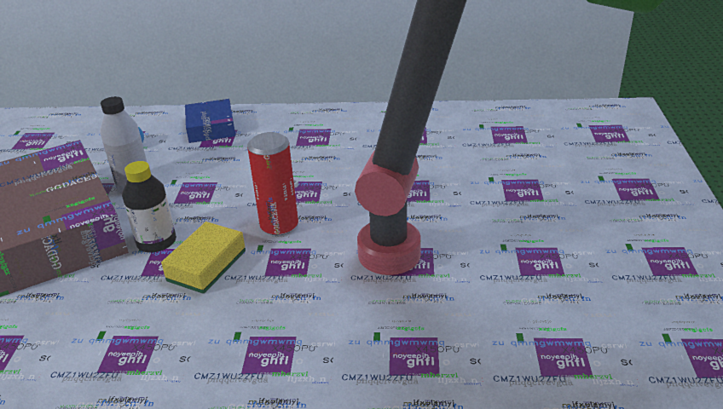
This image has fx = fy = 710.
<question>i need the depth for the sponge seen at (204, 257)
Give it in inches.</question>
<answer>34.4</answer>
<question>Is the separation between the box seen at (209, 120) and the camera under 110 in? Answer yes or no.</question>
<answer>yes</answer>
<question>am i right that the spot at (572, 48) is further from camera than the spot at (573, 261)
Answer yes or no.</question>
<answer>yes</answer>
<question>Would you say the spot at (107, 148) lies more than 21 in from where the camera is? Answer yes or no.</question>
<answer>yes</answer>
<question>How far away from the viewer does the spot at (260, 193) sit? Give it in inches.</question>
<answer>36.2</answer>
<question>What's the depth of the spot at (156, 199) in this frame? Give it in inches.</question>
<answer>35.5</answer>
